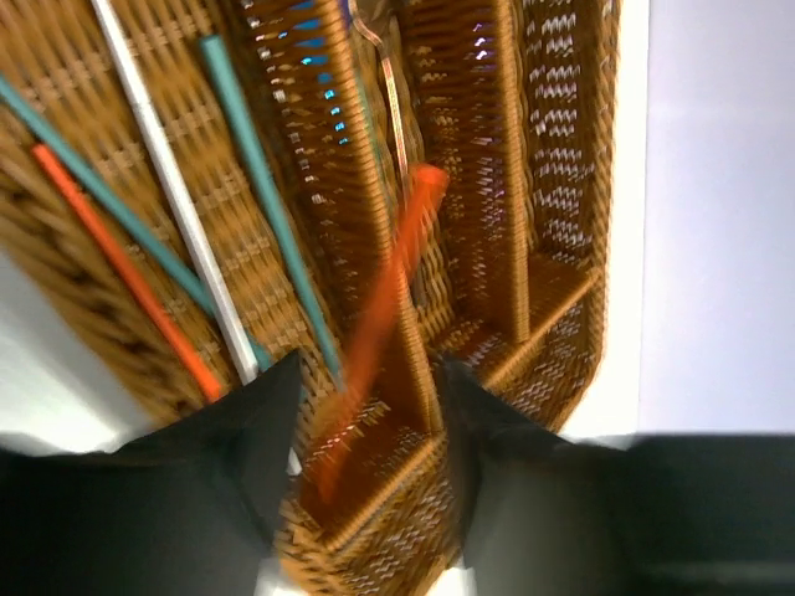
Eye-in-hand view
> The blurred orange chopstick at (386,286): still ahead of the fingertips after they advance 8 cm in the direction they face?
No
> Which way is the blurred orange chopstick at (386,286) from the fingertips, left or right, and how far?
Right 0.4 cm
